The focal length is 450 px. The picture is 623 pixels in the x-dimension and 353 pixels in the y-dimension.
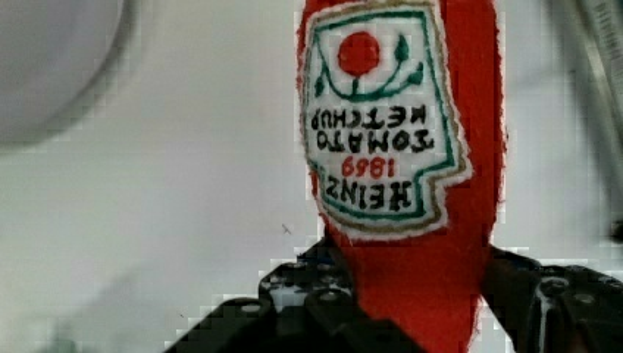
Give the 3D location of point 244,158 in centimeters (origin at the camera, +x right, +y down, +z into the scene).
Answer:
(-5.2, -1.0, 32.2)

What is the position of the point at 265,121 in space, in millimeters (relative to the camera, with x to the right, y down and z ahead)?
(-38, -36, 324)

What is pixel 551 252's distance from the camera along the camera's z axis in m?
0.304

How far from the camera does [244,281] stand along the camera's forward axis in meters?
0.313

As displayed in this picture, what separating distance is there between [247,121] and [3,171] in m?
0.176

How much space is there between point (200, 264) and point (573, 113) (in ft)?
0.915

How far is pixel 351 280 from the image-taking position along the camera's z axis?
12.6cm

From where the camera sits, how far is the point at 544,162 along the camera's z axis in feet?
1.029

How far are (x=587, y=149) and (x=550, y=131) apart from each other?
0.026 metres

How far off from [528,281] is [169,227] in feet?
0.830

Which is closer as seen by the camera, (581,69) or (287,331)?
(287,331)

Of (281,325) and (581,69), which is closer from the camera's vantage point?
(281,325)

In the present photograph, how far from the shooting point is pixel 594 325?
3.66 inches

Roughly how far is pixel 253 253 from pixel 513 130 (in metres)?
0.200

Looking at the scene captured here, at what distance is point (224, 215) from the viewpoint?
0.319m

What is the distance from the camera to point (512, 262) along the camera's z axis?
0.460 ft

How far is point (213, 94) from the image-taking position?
32.3cm

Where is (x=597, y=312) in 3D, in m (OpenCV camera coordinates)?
(0.064, 0.032, 0.103)

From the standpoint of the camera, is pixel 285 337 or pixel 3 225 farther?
pixel 3 225

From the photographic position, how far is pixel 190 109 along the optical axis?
1.058 feet

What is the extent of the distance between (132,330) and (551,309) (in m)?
0.280
